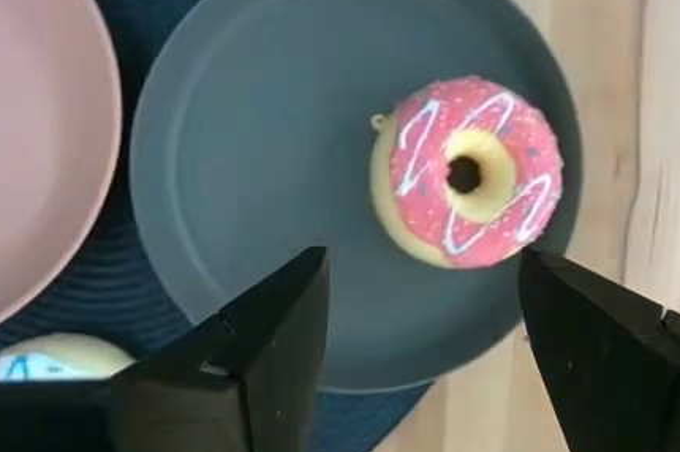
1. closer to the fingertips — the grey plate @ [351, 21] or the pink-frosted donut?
pink-frosted donut
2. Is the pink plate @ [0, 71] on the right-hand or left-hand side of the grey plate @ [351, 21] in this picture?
left
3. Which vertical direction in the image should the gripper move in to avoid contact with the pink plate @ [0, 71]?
down
